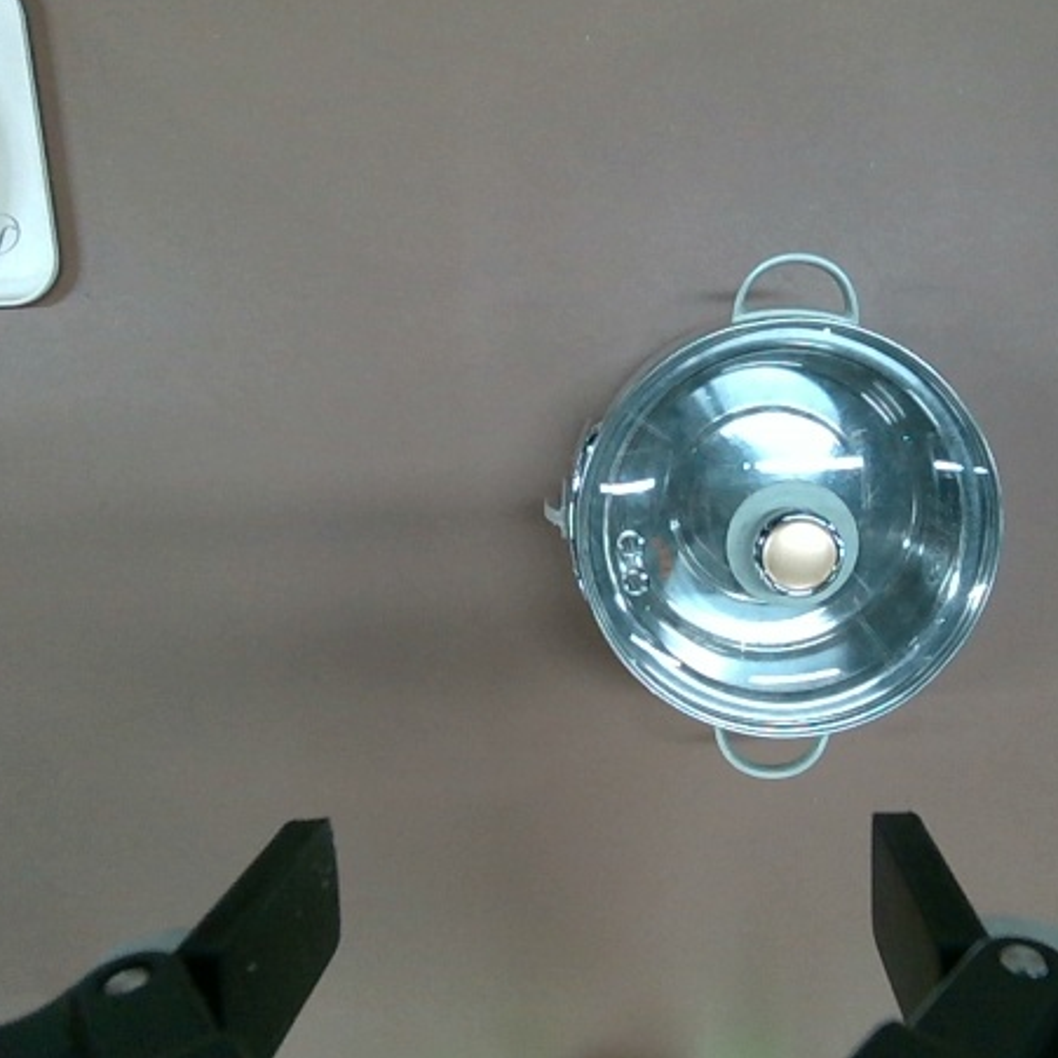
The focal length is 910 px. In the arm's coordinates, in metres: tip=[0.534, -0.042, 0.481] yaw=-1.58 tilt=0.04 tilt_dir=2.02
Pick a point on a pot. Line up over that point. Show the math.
Pot: at (777, 514)
Spot straight below the gripper: (663, 505)
Error right in the picture ≈ 0.061 m
Error up in the picture ≈ 0.012 m
Picture right, in the arm's axes = (cos(yaw), sin(yaw)) = (cos(-1.58), sin(-1.58)) = (-0.009, -1.000)
Picture up, in the arm's axes = (-sin(yaw), cos(yaw)) = (1.000, -0.009)
Move = error right × picture right + error up × picture up = 0.061 × (-0.009, -1.000) + 0.012 × (1.000, -0.009) = (0.011, -0.061) m
New position = tip + move = (0.534, -0.042) + (0.011, -0.061) = (0.545, -0.103) m
Length of the move = √(0.011² + (-0.061)²) = 0.062 m
Lined up before the move (within 0.02 m)? 0.062 ≥ 0.02, so no
